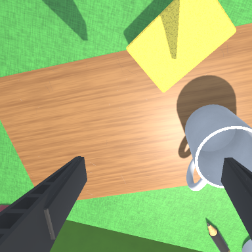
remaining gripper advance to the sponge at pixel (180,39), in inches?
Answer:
5.3in
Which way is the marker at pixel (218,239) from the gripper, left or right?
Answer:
right
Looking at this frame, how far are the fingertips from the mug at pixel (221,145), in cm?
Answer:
21.4cm
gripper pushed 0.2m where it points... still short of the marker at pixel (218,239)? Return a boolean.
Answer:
false
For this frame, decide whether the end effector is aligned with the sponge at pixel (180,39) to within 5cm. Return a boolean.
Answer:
false
